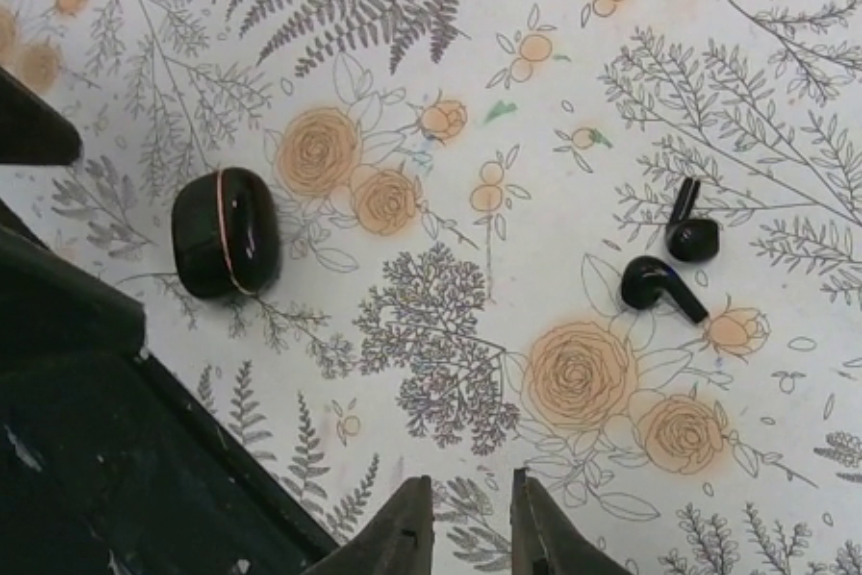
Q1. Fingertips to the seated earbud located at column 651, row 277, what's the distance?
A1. The gap is 133 millimetres.

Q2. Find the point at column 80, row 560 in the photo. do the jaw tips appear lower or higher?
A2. The jaw tips are higher in the photo.

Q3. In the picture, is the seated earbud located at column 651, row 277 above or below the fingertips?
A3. The seated earbud located at column 651, row 277 appears above the fingertips in the picture.

